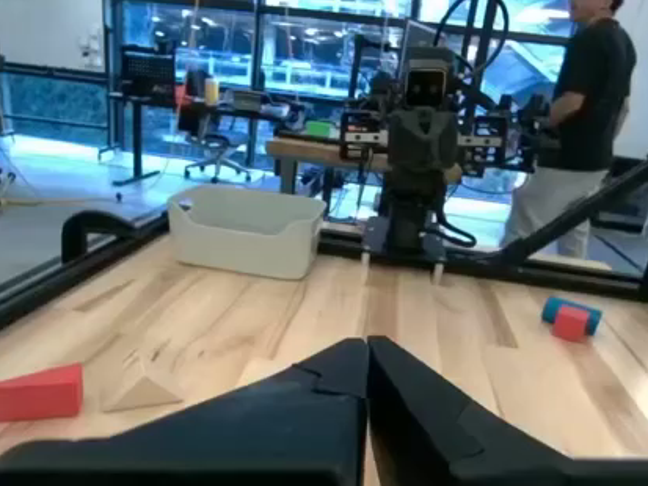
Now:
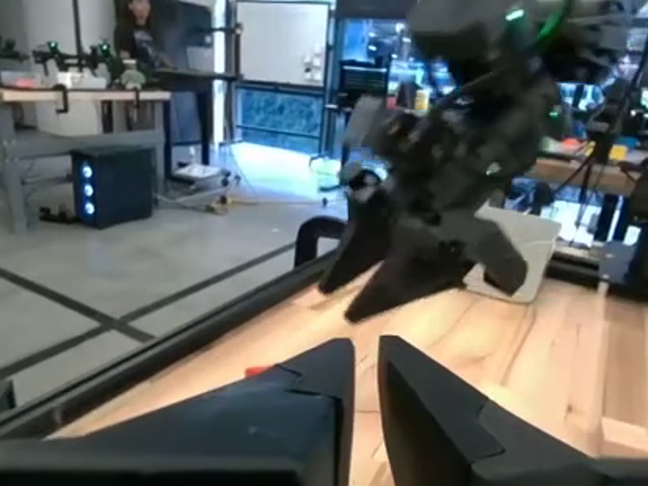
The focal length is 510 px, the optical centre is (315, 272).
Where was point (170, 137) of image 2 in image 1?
out of view
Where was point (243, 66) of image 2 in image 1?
[3, 46]
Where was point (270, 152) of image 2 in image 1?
[51, 146]
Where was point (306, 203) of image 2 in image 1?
[99, 199]
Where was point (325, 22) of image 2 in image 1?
[100, 2]
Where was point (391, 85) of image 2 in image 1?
[178, 73]
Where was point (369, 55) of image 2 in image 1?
[154, 41]
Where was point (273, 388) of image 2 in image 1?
on the gripper
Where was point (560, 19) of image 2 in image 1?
moved
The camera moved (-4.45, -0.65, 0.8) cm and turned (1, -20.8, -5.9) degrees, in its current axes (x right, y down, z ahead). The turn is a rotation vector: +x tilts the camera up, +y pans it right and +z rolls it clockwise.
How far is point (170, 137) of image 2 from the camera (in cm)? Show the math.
In image 1: out of view, so can't triangulate
Estimated depth ≈ 406.1 cm
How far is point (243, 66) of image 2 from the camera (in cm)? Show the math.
In image 1: (3, 46)
Lens distortion: small
Without the rotation = (3, 46) rotated by (-1, 20.8, 5.9) degrees = (240, 66)
Shift in x = 240 − 243 = -3 px, too small to triangulate
Estimated depth ≈ 479.3 cm
